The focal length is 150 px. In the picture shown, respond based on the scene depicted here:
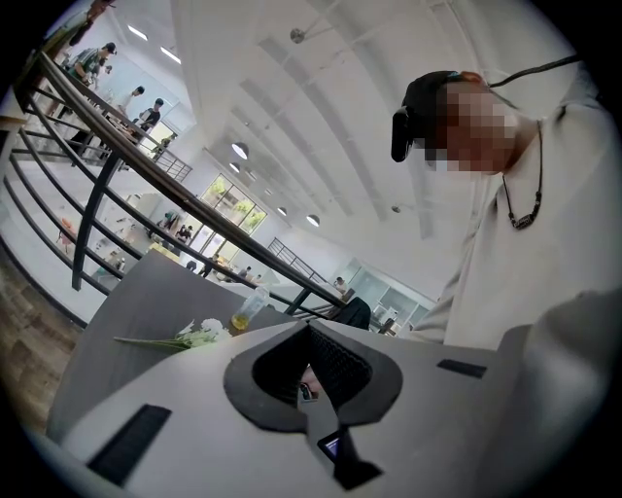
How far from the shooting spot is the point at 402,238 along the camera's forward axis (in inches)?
151.51

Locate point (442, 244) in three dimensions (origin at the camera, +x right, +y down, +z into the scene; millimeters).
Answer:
(3446, -83, 2979)

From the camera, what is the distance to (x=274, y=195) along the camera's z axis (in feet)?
22.519

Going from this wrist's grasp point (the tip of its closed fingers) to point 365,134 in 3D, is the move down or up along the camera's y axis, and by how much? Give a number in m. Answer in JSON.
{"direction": "up", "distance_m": 2.301}

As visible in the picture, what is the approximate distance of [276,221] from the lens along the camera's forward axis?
7.715m

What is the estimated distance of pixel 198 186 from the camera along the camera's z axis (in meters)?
5.301

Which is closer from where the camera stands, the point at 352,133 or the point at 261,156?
the point at 352,133

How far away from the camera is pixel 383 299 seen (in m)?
4.767

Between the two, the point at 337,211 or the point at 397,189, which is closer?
the point at 397,189

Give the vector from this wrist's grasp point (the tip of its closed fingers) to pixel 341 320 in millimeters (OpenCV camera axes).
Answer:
(263, 529, 980)

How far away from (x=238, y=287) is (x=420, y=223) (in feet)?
13.312

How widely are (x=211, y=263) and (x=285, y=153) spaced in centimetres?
499.5

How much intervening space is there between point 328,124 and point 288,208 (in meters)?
5.114

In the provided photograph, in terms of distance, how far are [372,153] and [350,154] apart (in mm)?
528

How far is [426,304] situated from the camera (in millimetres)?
3653

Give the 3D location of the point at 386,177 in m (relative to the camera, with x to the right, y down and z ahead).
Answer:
(1.806, -1.621, 2.958)

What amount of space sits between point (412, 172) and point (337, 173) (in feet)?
7.508

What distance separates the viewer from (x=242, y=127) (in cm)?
404.9

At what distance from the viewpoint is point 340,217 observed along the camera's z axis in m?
6.165

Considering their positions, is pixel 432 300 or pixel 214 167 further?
pixel 214 167

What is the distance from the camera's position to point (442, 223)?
8.336 ft

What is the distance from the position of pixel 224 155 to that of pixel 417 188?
704.3 centimetres

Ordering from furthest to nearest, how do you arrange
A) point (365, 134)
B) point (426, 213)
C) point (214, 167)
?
point (214, 167) → point (426, 213) → point (365, 134)

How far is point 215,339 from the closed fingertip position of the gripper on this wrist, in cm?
33.8

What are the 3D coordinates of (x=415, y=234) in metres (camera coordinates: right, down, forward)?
(3.057, -0.369, 3.622)

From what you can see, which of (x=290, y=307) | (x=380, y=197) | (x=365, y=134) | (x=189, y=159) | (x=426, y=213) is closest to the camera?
(x=290, y=307)

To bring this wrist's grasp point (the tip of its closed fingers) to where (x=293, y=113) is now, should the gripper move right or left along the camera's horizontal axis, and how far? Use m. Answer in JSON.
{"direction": "left", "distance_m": 0.371}
